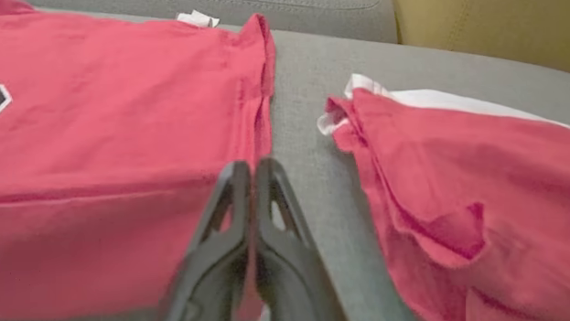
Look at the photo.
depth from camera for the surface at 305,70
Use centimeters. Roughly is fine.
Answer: I'd say 32 centimeters.
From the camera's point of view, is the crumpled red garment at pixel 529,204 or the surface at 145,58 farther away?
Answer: I think the surface at 145,58.
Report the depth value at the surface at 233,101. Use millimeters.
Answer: That's 262 millimeters.
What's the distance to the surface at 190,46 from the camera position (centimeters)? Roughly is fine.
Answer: The depth is 31 centimeters.
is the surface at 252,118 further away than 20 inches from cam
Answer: no
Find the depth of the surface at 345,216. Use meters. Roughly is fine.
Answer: Depth: 0.22 meters.
